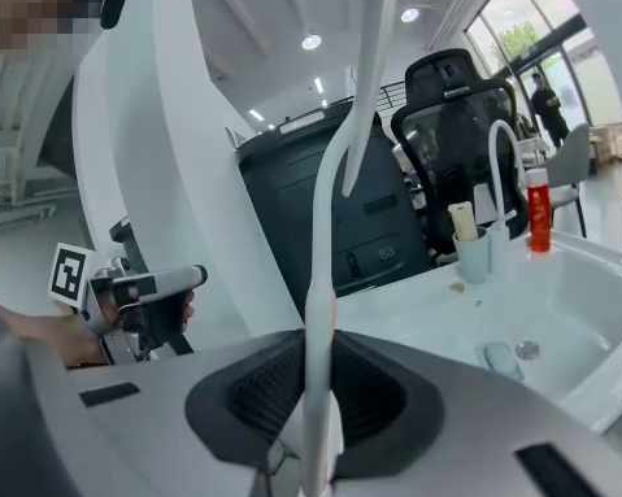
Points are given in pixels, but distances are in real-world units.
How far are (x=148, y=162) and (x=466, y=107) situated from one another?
0.934 m

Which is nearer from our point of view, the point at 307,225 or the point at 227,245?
the point at 227,245

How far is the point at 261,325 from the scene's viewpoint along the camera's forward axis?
1.365 feet

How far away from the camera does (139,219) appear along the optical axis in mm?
351

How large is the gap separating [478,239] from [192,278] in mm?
505

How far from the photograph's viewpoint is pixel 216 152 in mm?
427

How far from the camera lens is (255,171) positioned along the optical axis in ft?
1.916

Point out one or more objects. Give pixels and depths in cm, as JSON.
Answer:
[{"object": "handle", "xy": [321, 235], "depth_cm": 10.8}]

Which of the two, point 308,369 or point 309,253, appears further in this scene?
point 309,253

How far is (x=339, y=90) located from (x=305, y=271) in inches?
254.64

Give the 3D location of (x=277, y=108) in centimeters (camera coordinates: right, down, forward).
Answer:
(-102.9, -414.3, 497.1)

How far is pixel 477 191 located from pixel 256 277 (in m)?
0.817

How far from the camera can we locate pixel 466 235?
13.43 inches

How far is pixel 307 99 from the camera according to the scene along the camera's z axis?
4.986m

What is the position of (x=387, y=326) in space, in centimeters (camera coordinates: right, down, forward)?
(16.8, 17.4, 40.1)

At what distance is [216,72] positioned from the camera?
3.542 metres

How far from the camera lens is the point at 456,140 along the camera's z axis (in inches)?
21.88
